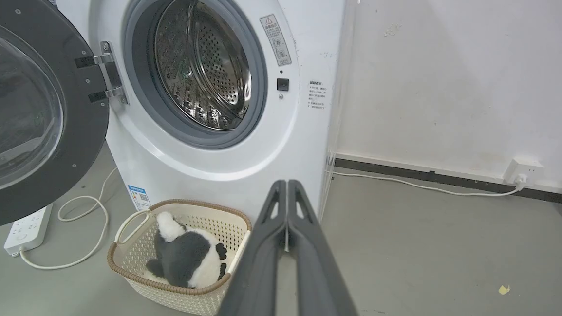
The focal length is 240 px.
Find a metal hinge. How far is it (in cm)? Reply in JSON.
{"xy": [103, 60], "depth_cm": 51.4}
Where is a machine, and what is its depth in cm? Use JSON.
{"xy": [201, 81], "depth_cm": 80.1}
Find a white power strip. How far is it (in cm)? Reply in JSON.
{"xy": [26, 237], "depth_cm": 70.7}
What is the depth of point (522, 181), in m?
0.83
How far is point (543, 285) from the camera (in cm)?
60.0
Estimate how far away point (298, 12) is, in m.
0.36
